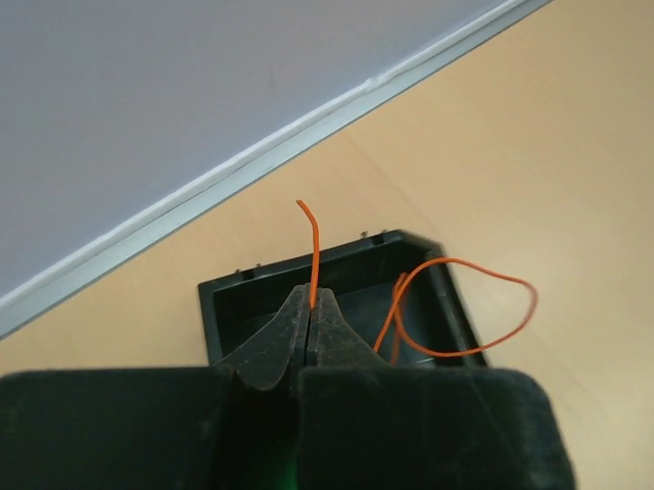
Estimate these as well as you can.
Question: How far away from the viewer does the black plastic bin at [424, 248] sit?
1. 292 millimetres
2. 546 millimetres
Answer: 1. 292 millimetres

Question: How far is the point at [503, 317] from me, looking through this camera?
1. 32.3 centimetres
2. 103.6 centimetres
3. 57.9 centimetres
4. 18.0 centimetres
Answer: 1. 32.3 centimetres

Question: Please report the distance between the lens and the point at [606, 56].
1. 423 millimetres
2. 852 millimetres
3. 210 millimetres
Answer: 1. 423 millimetres

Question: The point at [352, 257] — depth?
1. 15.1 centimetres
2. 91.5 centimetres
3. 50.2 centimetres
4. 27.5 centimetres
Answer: 4. 27.5 centimetres

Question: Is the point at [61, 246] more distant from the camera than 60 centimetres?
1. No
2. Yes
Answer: 1. No

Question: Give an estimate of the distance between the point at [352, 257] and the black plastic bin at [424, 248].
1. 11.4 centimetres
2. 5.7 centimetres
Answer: 2. 5.7 centimetres

